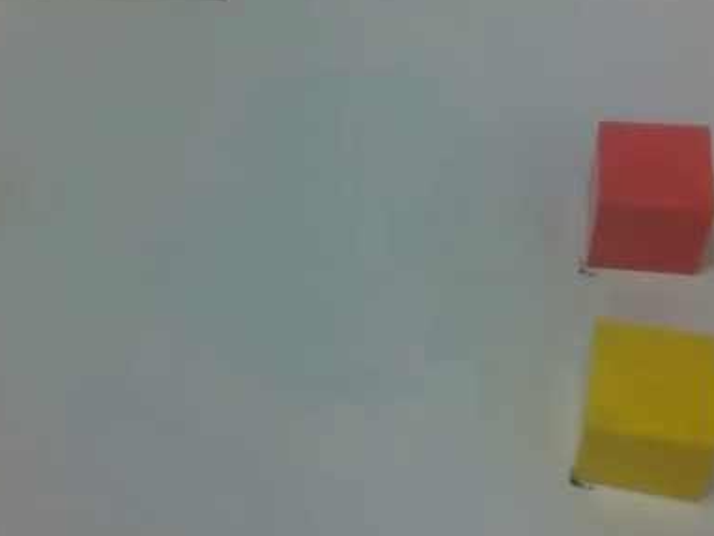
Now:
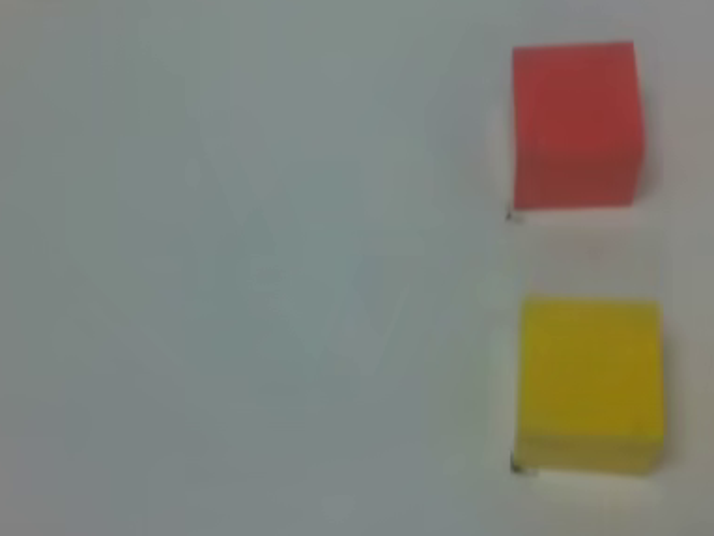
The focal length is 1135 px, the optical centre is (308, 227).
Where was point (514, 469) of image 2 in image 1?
[572, 482]
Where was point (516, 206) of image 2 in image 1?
[589, 262]
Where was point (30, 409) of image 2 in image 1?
[127, 385]
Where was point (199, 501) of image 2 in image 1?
[275, 480]
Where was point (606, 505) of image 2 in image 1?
[658, 524]
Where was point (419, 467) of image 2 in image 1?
[484, 473]
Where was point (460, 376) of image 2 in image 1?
[528, 399]
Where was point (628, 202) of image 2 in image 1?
[693, 271]
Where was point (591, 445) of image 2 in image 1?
[652, 454]
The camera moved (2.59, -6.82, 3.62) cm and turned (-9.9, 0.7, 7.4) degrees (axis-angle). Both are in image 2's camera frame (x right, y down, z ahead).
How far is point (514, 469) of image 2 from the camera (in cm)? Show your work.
Match in image 1: (572, 482)
Lens distortion: small
Corrected for the turn = (572, 482) rotated by (9.9, -0.7, -7.4) degrees = (570, 248)
Shift in y = 248 − 469 = -221 px
Pixels from centre = 248 − 227 = 21 px
Depth = (focal length × move down − pixels from centre × move ahead) ÷ shift = (1135 × (-6.82) − 21 × 3.62) ÷ (-221) = (-7740.7 − 76.02) ÷ (-221) = -7816.72 ÷ (-221) = 35.4 cm
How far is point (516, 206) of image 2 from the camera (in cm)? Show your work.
Match in image 1: (589, 262)
Lens distortion: small
Corrected for the turn = (589, 262) rotated by (9.9, -0.7, -7.4) degrees = (567, 29)
Shift in y = 29 − 206 = -177 px
Pixels from centre = 29 − 227 = -198 px
Depth = (focal length × move down − pixels from centre × move ahead) ÷ shift = (1135 × (-6.82) − (-198) × 3.62) ÷ (-177) = (-7740.7 − (-716.76)) ÷ (-177) = -7023.94 ÷ (-177) = 39.7 cm
